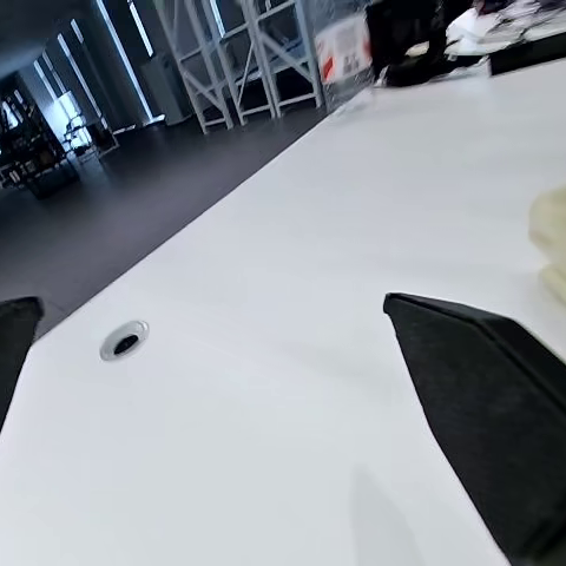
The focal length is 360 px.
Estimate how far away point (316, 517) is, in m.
0.208
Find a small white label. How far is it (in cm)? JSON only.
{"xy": [343, 50], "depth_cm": 74.3}
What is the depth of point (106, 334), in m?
0.460
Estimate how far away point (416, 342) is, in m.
0.086
